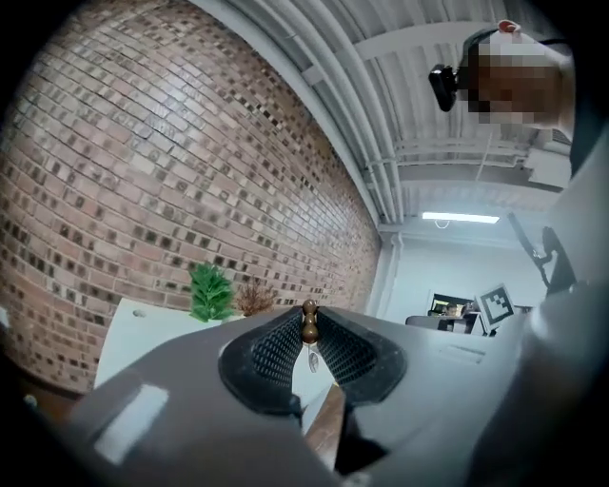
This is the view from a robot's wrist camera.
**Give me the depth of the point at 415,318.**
8.0 inches

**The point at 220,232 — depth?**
25.4 inches

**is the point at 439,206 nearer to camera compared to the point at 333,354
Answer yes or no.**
No

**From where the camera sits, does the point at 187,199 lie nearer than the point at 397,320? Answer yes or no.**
Yes

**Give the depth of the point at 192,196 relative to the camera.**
20.7 inches

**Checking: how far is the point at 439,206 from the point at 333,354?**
135.7 inches

